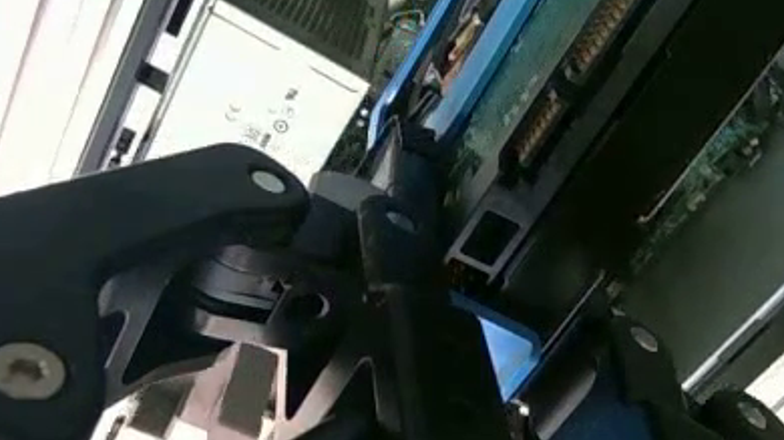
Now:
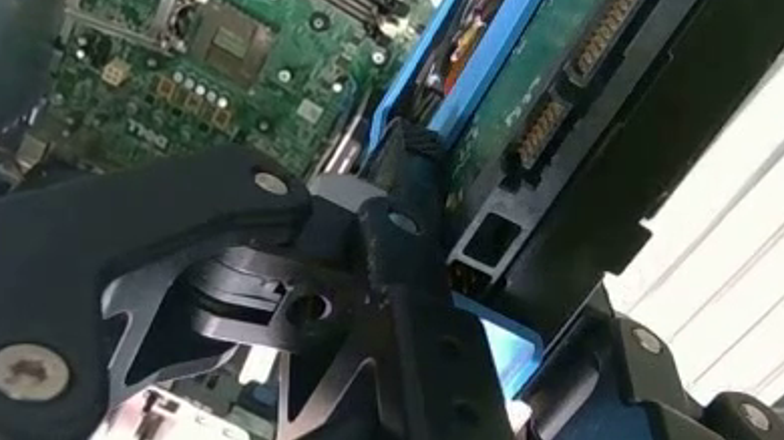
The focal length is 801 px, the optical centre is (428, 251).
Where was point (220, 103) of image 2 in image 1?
hidden
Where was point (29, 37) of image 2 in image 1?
hidden
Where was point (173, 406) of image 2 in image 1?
hidden
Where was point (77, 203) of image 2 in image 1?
on the gripper
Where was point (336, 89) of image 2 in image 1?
hidden
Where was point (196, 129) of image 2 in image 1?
hidden
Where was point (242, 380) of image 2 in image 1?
hidden
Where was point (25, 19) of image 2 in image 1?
hidden
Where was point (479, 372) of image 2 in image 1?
on the gripper
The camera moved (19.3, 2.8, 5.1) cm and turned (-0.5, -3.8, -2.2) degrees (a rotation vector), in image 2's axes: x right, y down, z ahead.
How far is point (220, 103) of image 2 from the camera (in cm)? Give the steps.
Match in image 1: hidden, so can't triangulate
Estimated depth ≈ 47.4 cm
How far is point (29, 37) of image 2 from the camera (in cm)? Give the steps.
Match in image 1: hidden, so can't triangulate
Estimated depth ≈ 43.9 cm
